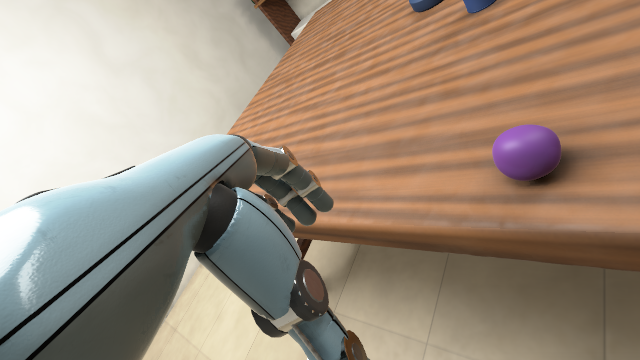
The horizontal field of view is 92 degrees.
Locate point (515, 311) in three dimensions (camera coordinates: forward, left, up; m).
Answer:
(0.954, -0.596, -0.401)

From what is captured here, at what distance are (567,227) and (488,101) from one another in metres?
0.227

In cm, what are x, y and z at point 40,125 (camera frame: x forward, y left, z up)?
(199.4, 178.3, 34.8)

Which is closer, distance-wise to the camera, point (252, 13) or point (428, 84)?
point (428, 84)

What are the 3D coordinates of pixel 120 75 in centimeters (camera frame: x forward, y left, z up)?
(231.3, 147.6, 77.3)

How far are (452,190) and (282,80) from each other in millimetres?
1065

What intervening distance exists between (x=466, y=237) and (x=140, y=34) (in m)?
2.852

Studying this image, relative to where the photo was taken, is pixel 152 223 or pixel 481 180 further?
pixel 481 180

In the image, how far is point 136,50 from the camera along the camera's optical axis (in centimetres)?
239.8

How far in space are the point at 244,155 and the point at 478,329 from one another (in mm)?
1115

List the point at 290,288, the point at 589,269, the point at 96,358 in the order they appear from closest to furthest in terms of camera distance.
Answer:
1. the point at 96,358
2. the point at 290,288
3. the point at 589,269

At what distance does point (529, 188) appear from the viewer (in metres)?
0.332

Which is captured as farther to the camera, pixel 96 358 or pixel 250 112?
pixel 250 112

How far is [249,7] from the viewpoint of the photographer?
3.107 meters

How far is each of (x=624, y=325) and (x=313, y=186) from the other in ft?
3.329

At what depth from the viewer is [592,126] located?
0.329 meters

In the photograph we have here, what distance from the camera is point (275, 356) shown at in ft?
4.786

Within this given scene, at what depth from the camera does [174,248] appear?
0.074 metres

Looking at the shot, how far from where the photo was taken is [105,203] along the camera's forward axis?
0.066 m

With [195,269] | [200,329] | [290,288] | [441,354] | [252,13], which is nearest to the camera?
[290,288]

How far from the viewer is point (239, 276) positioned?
0.105m

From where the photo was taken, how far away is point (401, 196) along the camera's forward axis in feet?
1.468

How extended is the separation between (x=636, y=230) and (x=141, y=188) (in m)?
0.351
